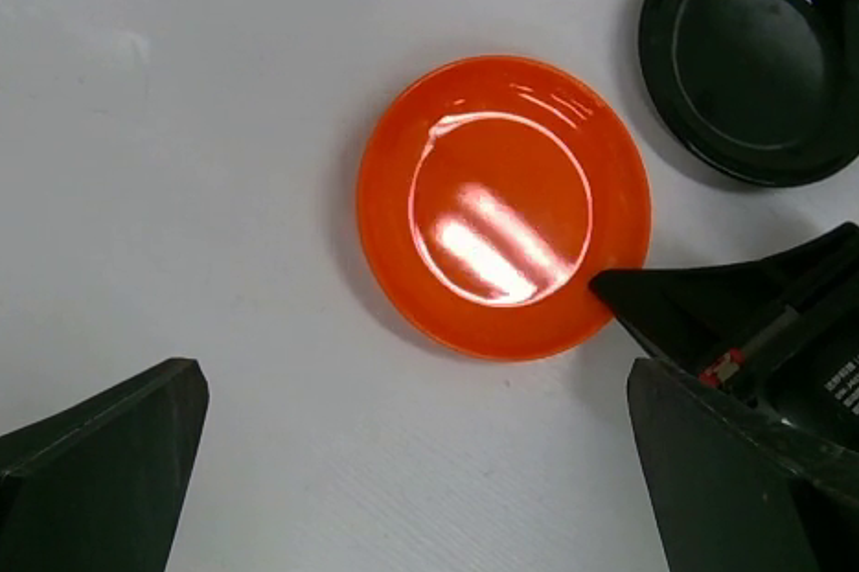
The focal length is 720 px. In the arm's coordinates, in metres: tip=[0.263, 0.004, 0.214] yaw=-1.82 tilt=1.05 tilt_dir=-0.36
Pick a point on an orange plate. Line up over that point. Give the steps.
Orange plate: pixel (503, 184)
Spot straight below the gripper: (356, 391)
Error right in the picture ~ 0.072 m
Error up in the picture ~ 0.103 m
Picture right, in the arm's axes = (cos(yaw), sin(yaw)) = (cos(-1.82), sin(-1.82)) = (-0.247, -0.969)
Picture up, in the arm's axes = (-sin(yaw), cos(yaw)) = (0.969, -0.247)
Move = error right * picture right + error up * picture up = 0.072 * (-0.247, -0.969) + 0.103 * (0.969, -0.247) = (0.082, -0.095) m
Goal = tip + move = (0.263, 0.004) + (0.082, -0.095) = (0.345, -0.091) m
Length of the move = sqrt(0.082**2 + (-0.095)**2) = 0.125 m
Already lined up (within 0.02 m)? 0.125 >= 0.02, so no
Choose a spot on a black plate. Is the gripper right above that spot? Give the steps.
Black plate: pixel (764, 54)
Spot straight below the gripper: (356, 391)
Error right in the picture ~ 0.224 m
Error up in the picture ~ 0.184 m
Picture right, in the arm's axes = (cos(yaw), sin(yaw)) = (cos(-1.82), sin(-1.82)) = (-0.247, -0.969)
Picture up, in the arm's axes = (-sin(yaw), cos(yaw)) = (0.969, -0.247)
Move = error right * picture right + error up * picture up = 0.224 * (-0.247, -0.969) + 0.184 * (0.969, -0.247) = (0.123, -0.263) m
Goal = tip + move = (0.263, 0.004) + (0.123, -0.263) = (0.386, -0.259) m
Length of the move = sqrt(0.123**2 + (-0.263)**2) = 0.290 m
Lined up (within 0.02 m)? 0.290 >= 0.02, so no
